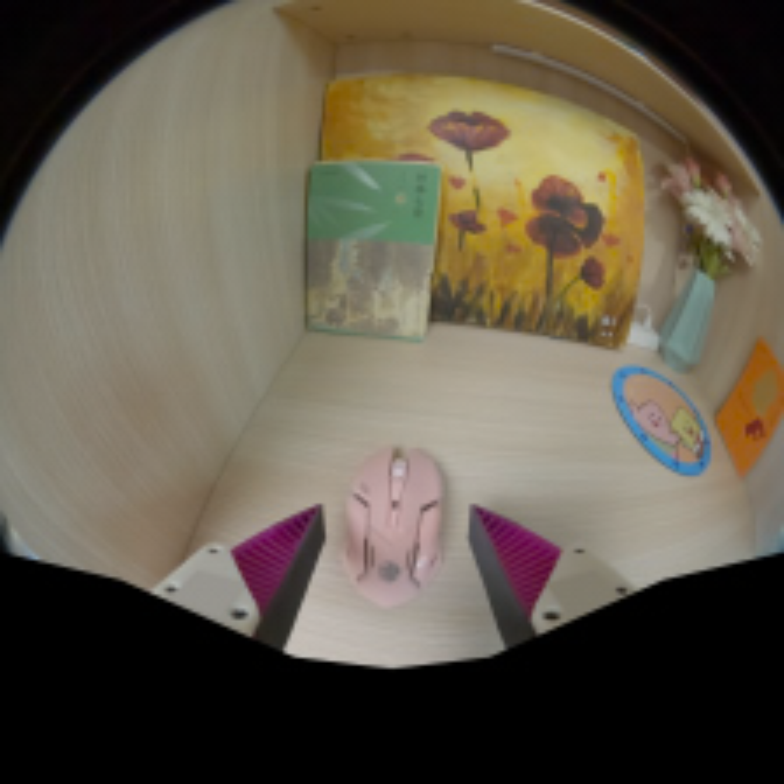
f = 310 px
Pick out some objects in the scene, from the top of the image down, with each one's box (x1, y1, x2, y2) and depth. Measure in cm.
- green book: [308, 161, 441, 340]; 33.9 cm
- white plastic object: [626, 304, 658, 350]; 41.5 cm
- pink computer mouse: [343, 448, 444, 606]; 18.8 cm
- white plastic object: [154, 542, 259, 637]; 7.1 cm
- white plastic object: [532, 546, 634, 634]; 7.1 cm

